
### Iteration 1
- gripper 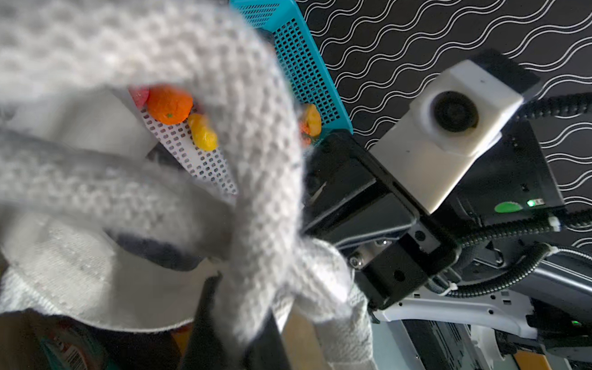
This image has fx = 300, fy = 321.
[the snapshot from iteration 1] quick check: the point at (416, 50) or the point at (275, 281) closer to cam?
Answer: point at (275, 281)
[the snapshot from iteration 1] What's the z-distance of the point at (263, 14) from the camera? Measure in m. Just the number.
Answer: 0.620

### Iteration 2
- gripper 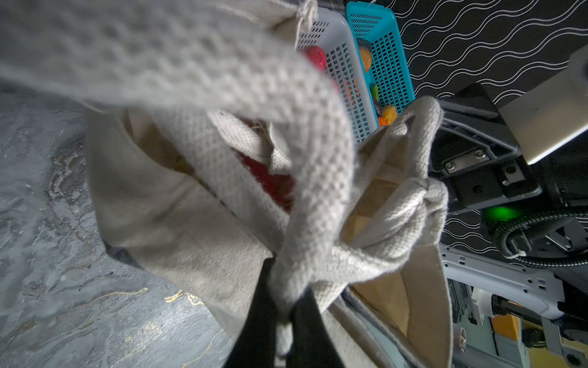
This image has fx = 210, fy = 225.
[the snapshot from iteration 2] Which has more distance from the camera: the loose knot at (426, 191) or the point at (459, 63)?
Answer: point at (459, 63)
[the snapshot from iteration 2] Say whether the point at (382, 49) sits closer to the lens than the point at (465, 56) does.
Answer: no

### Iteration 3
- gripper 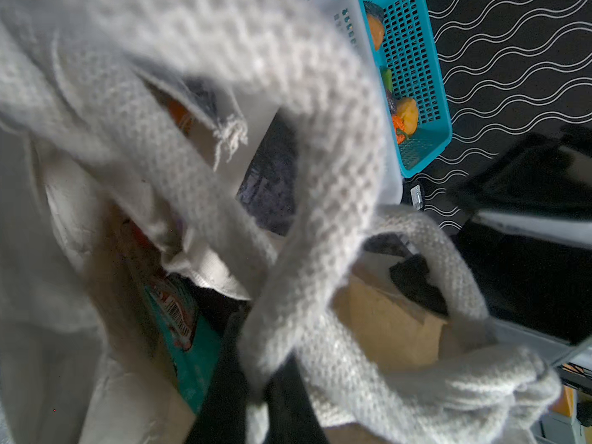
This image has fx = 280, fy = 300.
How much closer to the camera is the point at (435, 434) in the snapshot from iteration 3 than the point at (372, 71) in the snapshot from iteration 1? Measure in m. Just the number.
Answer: 0.588
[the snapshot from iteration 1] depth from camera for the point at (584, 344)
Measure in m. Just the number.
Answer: 0.413
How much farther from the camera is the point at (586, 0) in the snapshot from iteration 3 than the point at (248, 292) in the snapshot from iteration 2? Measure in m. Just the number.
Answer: 0.337
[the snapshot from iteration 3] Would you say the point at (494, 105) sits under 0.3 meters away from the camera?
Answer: no
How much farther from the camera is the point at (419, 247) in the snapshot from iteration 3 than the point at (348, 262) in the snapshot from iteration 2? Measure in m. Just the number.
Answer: 0.036
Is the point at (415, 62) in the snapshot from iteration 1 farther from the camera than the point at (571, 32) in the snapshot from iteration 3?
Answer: yes
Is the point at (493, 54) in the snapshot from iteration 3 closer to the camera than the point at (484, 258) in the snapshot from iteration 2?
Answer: no
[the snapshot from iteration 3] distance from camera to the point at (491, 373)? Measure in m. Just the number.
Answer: 0.099
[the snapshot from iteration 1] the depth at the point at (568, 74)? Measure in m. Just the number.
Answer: 0.572
